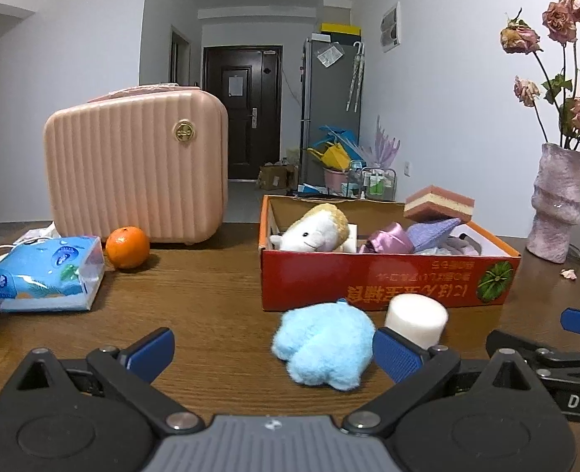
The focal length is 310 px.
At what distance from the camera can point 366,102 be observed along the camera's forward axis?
2.594 meters

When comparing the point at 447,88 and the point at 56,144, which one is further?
the point at 447,88

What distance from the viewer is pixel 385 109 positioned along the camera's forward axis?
2132 mm

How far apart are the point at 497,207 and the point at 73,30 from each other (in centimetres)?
339.6

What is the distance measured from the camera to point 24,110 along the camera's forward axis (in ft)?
6.717

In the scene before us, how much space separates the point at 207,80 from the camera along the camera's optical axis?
13.636 feet

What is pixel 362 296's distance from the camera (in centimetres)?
31.5

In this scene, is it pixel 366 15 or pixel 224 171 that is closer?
pixel 224 171

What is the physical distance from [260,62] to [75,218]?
4494 mm

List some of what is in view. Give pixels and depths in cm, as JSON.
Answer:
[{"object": "blue tissue pack", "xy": [45, 275], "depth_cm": 25.9}, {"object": "light blue plush", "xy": [324, 344], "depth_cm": 22.7}, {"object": "white foam cylinder", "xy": [415, 319], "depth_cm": 25.1}, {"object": "layered sponge", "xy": [438, 204], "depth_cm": 35.9}, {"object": "purple cloth", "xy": [432, 231], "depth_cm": 35.9}, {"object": "white plush toy", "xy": [312, 229], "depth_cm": 34.4}]

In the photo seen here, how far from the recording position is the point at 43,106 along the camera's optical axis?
207.7cm

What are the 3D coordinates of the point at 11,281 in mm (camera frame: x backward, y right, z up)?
(-238, -308, -45)

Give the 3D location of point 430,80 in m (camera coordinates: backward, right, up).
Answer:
(-1.408, 0.765, 0.844)

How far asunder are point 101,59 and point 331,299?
2.892m

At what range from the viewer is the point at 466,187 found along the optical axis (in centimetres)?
118.1

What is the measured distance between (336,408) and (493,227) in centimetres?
109.1

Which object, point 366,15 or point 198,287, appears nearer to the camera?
point 198,287

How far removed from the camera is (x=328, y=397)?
213 millimetres
